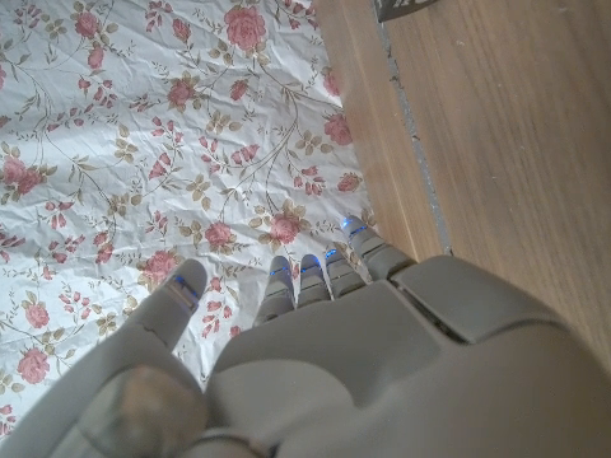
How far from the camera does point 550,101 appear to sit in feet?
0.448

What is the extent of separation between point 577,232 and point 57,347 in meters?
0.743

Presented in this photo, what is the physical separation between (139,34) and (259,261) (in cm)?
49.4

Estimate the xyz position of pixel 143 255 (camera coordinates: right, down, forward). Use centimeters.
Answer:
(-30.3, 4.5, 52.2)

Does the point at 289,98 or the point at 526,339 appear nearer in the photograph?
the point at 526,339

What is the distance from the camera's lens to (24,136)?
1.878 feet

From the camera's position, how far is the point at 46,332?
0.536 meters

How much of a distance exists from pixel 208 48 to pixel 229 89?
9.4cm

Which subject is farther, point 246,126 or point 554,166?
point 246,126

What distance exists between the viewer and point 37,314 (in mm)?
537

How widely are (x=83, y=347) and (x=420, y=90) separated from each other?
659mm

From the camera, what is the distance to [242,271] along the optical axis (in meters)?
0.514

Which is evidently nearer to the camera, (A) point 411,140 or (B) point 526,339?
(B) point 526,339

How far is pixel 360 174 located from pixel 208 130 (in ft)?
1.005

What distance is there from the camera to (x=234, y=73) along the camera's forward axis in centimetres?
57.8

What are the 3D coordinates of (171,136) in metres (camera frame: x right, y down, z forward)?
(-0.265, -0.166, 0.557)

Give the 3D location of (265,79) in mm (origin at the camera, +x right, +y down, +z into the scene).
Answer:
(-81, -274, 573)

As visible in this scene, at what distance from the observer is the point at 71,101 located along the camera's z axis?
1.920 ft

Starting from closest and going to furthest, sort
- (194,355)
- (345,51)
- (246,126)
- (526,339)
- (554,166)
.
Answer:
1. (526,339)
2. (554,166)
3. (345,51)
4. (194,355)
5. (246,126)

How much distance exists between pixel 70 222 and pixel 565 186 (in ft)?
2.322

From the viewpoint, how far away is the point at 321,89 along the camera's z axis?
0.568 meters

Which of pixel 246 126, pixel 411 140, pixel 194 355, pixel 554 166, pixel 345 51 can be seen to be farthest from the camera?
pixel 246 126

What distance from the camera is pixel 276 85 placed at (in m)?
0.569
